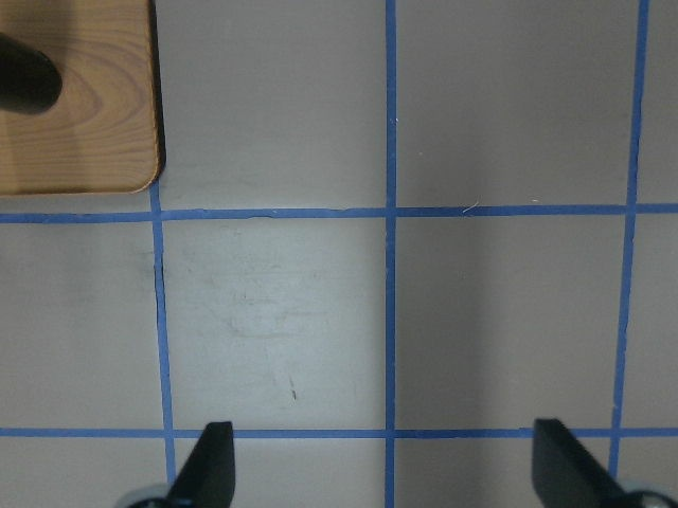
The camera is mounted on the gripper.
Would point (232, 55) be more than 1000 mm from the camera in this shot? Yes or no? No
For this image, determine the depth of point (595, 467). 117 mm, roughly.
Point (314, 383) — depth? The camera is 523 mm from point (314, 383).
I'd like the distance from the camera to point (535, 258). It's about 500 mm away.
Find the depth of point (517, 55). I'd estimate 475 mm.
What distance is point (632, 467) from the camera at? It's 526 mm away.
distance camera point (206, 251) Roughly 508 mm.
